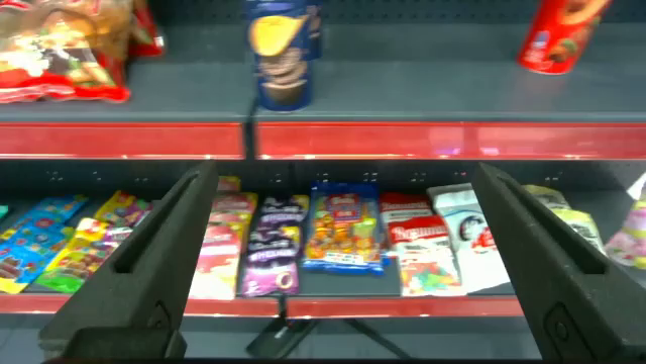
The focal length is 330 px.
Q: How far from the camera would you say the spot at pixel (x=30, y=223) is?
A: 30.0in
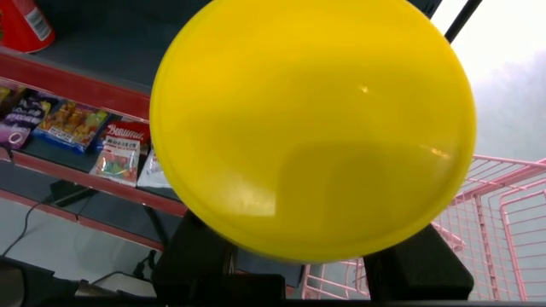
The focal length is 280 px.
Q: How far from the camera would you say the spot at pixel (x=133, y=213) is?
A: 43.3in
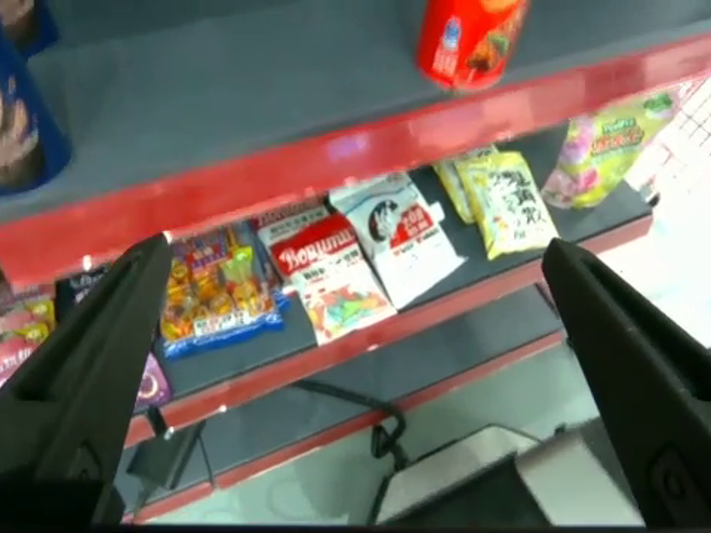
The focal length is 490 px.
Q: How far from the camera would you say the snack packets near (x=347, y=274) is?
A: 27.5in
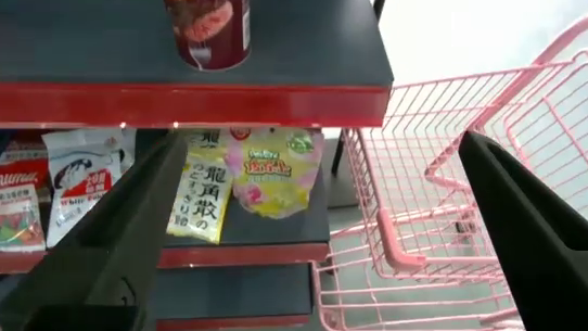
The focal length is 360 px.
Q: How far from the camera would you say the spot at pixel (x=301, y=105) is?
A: 12.7in
